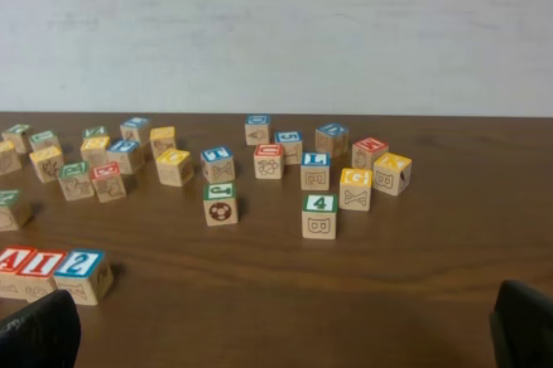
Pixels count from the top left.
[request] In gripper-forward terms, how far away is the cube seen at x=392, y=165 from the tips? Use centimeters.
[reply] about 31.5 centimeters
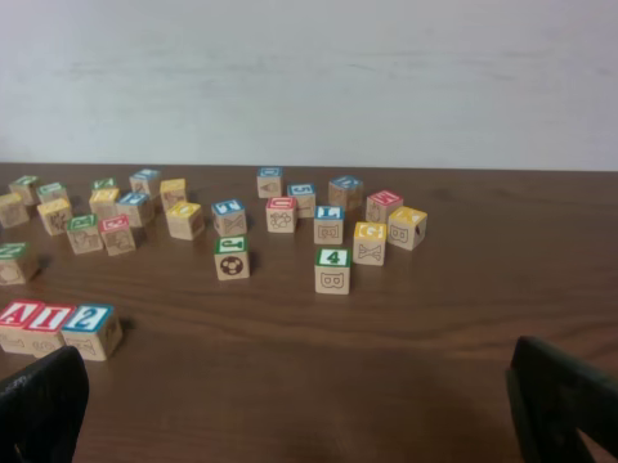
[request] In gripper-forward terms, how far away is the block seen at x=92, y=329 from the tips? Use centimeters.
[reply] about 17.2 centimeters
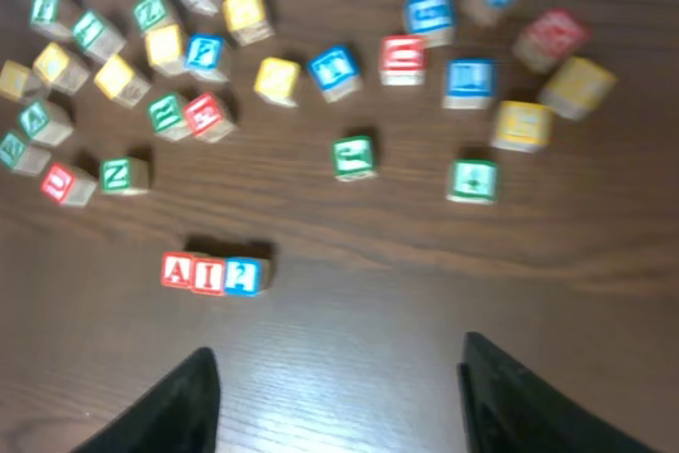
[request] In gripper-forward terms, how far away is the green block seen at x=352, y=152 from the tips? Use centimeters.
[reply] about 25.7 centimeters
